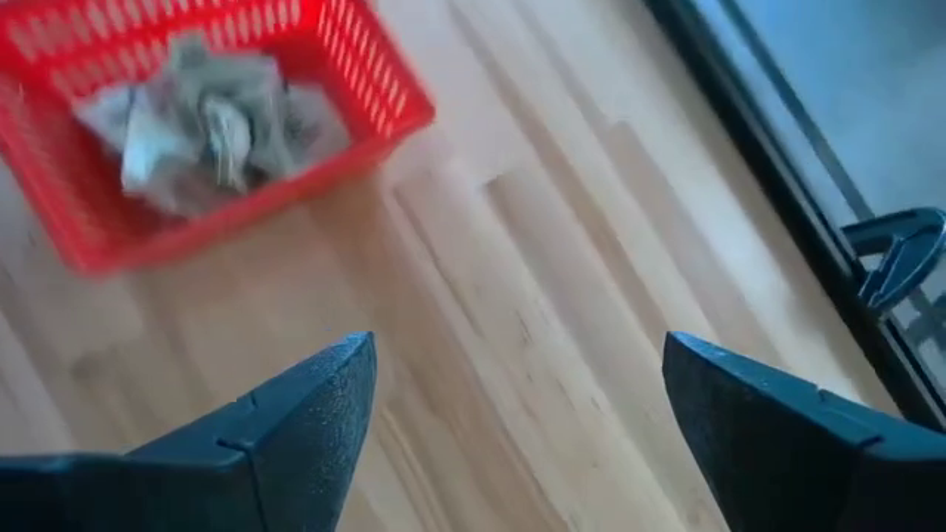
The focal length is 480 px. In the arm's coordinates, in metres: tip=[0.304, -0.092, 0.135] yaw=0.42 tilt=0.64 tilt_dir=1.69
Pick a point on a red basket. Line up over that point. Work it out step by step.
Red basket: pixel (80, 45)
Spot straight below the gripper: (435, 371)
Error right in the image: about -0.162 m
Error up in the image: about 0.132 m
Image right, in the arm's axes = (cos(yaw), sin(yaw)) = (cos(0.42), sin(0.42)) = (0.913, 0.408)
Image up, in the arm's axes = (-sin(yaw), cos(yaw)) = (-0.408, 0.913)
Move = error right * image right + error up * image up = -0.162 * (0.913, 0.408) + 0.132 * (-0.408, 0.913) = (-0.202, 0.054) m
New position = tip + move = (0.304, -0.092) + (-0.202, 0.054) = (0.102, -0.038) m
Distance to move = sqrt((-0.202)^2 + 0.054^2) = 0.209 m
Lined up before the move (within 0.02 m)? 0.209 >= 0.02, so no
